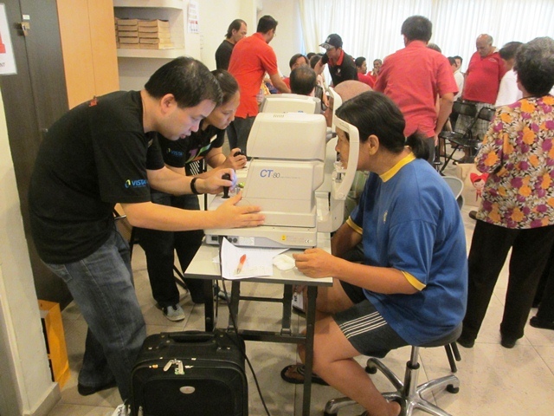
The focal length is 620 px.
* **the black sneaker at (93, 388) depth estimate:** 299 cm.
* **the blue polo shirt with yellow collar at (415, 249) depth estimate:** 234 cm.
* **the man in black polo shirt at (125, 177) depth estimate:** 229 cm.
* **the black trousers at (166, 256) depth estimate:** 345 cm.
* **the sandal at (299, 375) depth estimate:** 309 cm.
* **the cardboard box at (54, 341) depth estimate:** 297 cm.
